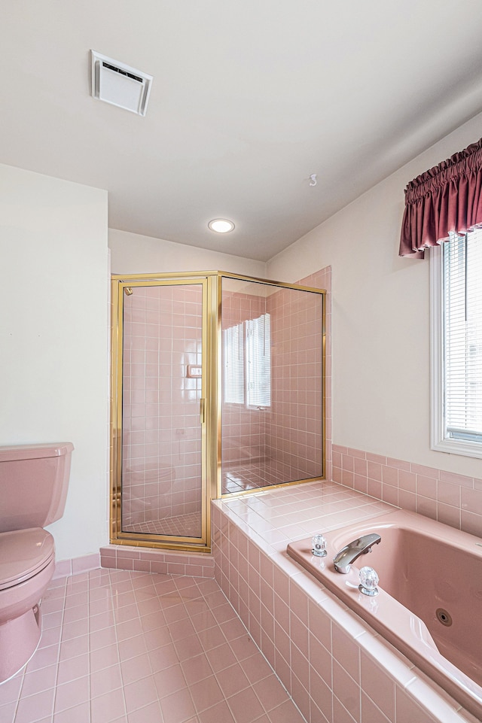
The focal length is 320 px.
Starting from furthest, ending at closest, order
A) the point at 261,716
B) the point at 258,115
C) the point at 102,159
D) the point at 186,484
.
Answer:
the point at 186,484, the point at 102,159, the point at 258,115, the point at 261,716

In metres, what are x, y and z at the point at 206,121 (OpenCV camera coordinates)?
(-0.16, -1.13, 1.50)

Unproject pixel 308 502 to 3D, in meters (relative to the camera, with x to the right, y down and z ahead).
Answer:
(0.40, 0.84, 1.88)

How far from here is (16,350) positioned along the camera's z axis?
5.94 feet

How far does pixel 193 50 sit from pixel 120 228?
1.60 meters

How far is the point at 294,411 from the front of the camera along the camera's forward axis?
235 centimetres

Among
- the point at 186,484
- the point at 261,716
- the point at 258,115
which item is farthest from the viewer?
the point at 186,484

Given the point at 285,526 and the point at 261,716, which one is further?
the point at 285,526

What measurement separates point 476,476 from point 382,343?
82cm

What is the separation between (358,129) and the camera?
5.01 feet

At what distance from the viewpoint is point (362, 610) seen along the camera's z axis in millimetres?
954

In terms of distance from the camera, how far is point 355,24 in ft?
3.53

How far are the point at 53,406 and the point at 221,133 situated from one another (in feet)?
5.77

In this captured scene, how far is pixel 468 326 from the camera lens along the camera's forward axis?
1.48 m

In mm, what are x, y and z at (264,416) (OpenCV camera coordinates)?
(169, 392, 2262)

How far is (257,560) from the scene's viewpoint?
1386 millimetres

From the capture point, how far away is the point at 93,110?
144 cm

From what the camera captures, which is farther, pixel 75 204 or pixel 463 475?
pixel 75 204

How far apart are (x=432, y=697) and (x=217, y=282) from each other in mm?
1910

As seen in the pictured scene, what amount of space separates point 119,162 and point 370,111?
1320 mm

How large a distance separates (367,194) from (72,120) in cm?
169

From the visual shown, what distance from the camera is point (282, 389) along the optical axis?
91.6 inches

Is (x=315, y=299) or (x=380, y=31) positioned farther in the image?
(x=315, y=299)
